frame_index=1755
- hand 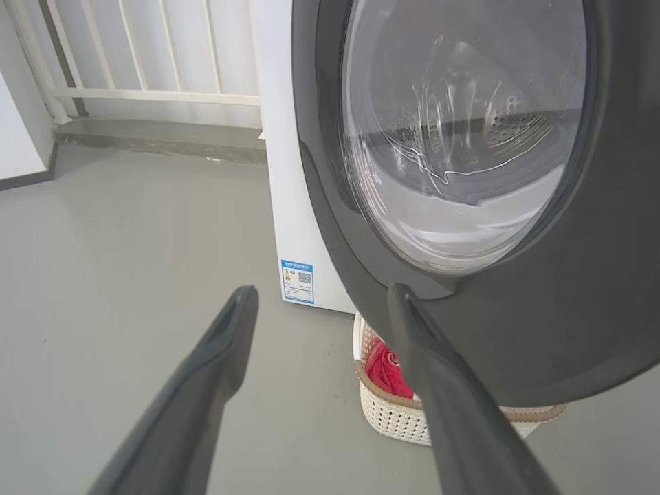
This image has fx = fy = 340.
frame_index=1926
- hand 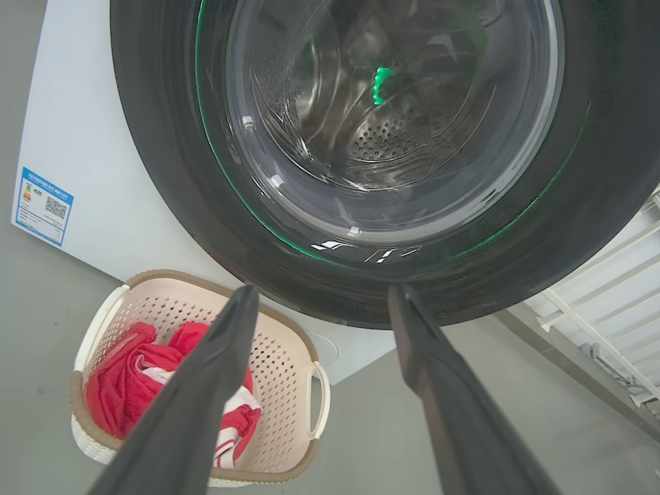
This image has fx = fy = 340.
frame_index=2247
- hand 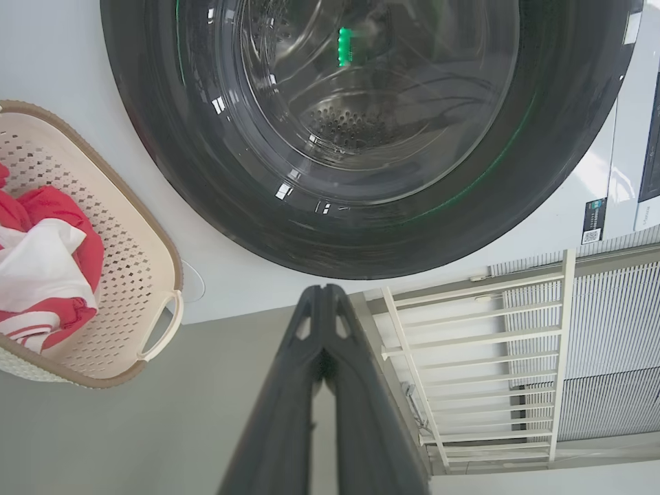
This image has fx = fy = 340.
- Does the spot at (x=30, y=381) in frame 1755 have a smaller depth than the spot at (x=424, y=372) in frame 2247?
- yes
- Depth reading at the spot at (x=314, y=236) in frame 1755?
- ~605 millimeters
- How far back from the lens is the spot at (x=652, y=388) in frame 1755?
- ~618 millimeters
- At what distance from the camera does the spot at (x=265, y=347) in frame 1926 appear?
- ~542 millimeters
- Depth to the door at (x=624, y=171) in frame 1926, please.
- ~318 millimeters
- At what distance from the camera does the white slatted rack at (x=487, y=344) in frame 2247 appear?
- ~1724 millimeters
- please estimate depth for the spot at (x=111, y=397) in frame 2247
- ~495 millimeters
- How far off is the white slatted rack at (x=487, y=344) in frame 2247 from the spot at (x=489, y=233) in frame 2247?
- ~1560 millimeters
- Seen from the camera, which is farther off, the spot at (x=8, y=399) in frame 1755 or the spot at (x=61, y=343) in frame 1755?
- the spot at (x=61, y=343) in frame 1755
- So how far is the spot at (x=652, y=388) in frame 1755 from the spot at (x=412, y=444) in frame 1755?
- ~518 millimeters
